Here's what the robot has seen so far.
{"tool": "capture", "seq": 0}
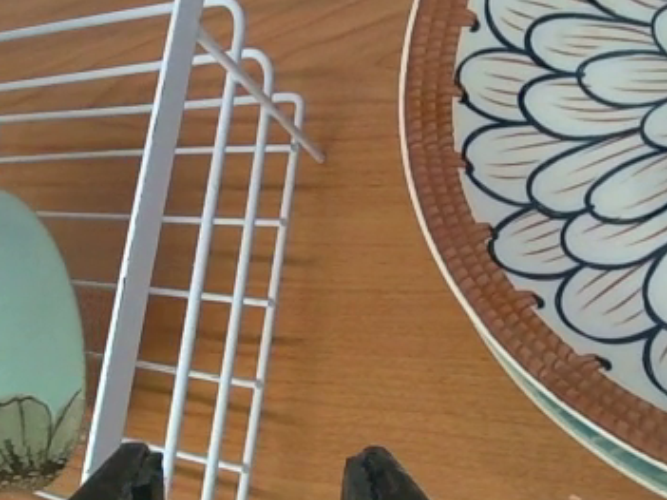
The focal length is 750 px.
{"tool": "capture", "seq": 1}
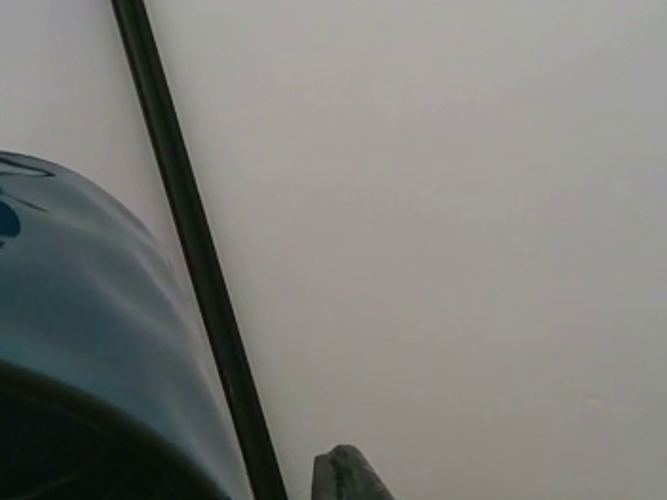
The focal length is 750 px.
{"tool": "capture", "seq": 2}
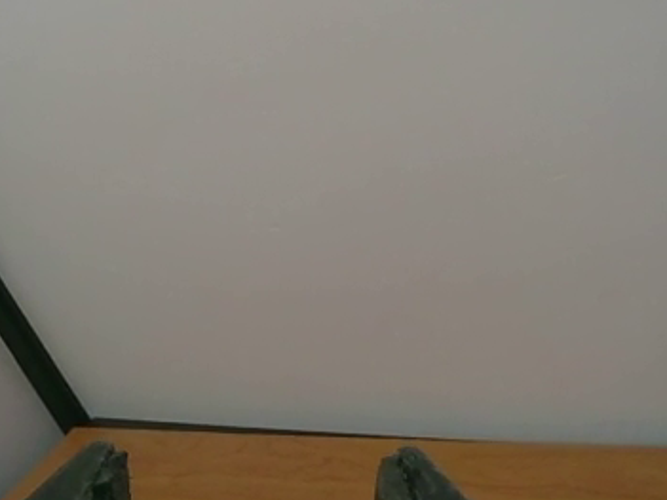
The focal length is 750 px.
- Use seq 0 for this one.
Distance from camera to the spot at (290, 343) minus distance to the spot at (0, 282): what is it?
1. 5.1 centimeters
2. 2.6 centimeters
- 1
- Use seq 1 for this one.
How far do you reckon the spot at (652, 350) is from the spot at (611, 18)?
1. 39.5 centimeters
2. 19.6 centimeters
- 2
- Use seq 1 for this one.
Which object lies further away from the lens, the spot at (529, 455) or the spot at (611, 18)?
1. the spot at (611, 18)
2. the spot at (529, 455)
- 2
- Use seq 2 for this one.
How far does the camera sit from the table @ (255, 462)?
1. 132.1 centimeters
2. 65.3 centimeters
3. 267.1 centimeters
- 2
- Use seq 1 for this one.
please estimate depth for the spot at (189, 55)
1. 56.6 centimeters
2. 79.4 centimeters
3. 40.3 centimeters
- 2
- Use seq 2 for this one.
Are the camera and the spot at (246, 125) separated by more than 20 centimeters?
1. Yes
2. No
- 1
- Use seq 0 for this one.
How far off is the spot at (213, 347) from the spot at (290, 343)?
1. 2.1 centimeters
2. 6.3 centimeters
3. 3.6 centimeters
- 3
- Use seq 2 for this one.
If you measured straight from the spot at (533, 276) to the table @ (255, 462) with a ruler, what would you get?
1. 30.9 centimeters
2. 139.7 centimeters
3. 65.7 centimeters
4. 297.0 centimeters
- 1
